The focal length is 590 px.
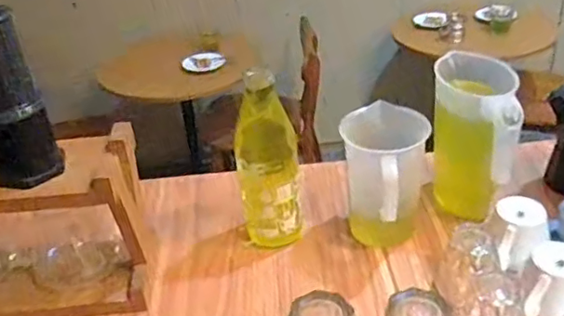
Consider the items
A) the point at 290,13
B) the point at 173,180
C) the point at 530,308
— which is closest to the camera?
the point at 530,308

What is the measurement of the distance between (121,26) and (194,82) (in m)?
0.411

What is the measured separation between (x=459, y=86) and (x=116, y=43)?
2143 millimetres

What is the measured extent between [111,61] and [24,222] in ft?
6.482

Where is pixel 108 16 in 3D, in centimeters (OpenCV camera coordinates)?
(-77.4, -63.3, 261.9)

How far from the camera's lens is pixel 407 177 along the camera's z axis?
810 millimetres

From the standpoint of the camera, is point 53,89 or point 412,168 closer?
point 412,168

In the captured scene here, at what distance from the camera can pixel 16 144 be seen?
0.666 metres

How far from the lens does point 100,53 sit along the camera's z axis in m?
2.661

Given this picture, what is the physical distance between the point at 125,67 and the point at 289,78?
76.4 centimetres

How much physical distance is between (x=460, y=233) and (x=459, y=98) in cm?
17.8

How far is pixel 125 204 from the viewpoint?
2.301 feet

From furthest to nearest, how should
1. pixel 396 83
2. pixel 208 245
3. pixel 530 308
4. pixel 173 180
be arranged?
pixel 396 83
pixel 173 180
pixel 208 245
pixel 530 308

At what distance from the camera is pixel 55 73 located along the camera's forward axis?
2.593 meters

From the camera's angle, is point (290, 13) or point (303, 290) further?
point (290, 13)

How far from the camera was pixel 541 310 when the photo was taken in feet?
2.254

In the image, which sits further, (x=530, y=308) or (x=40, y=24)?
(x=40, y=24)

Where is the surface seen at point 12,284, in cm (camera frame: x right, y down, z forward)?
(-36.9, 17.4, 80.3)

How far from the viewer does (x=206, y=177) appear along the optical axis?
3.336 feet

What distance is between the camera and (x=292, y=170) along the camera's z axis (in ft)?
2.565

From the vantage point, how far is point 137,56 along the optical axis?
271.4 centimetres

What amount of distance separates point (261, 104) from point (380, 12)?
210.9cm

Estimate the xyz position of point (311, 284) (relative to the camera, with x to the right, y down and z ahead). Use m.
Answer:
(0.039, 0.168, 0.775)
